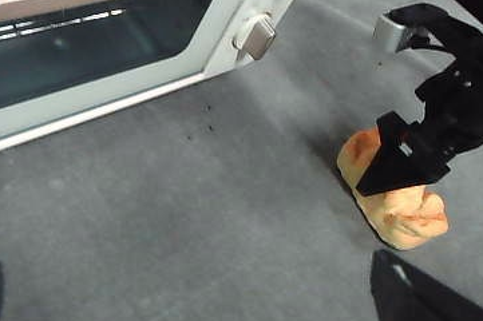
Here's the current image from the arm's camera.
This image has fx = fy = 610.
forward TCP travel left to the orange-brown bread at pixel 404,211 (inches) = 12.6
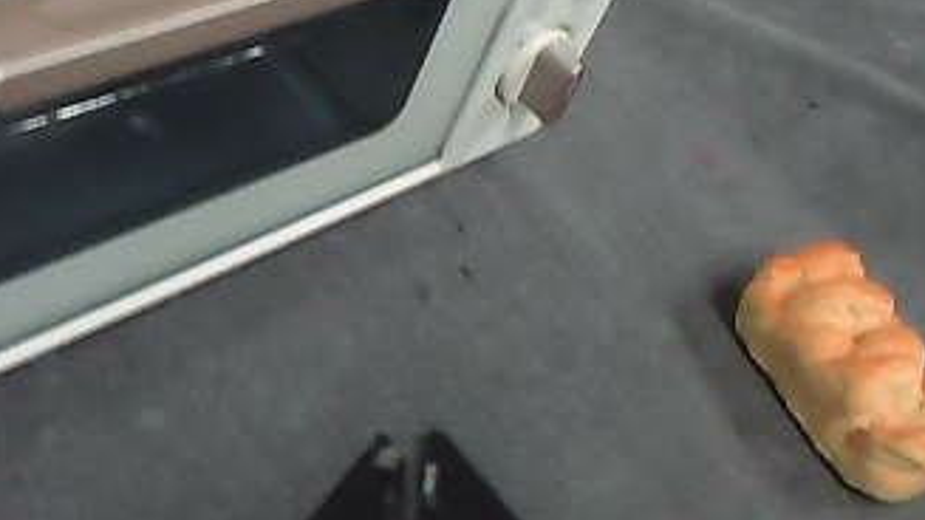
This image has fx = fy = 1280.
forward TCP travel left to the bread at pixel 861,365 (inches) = 12.9
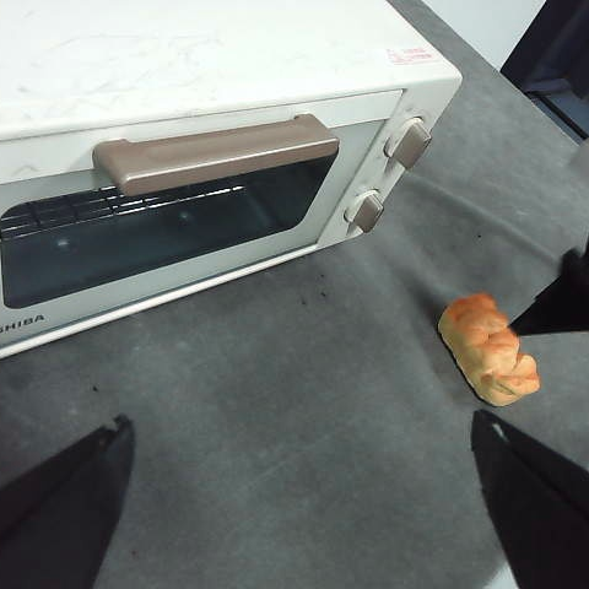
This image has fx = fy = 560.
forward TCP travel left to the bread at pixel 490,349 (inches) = 13.2
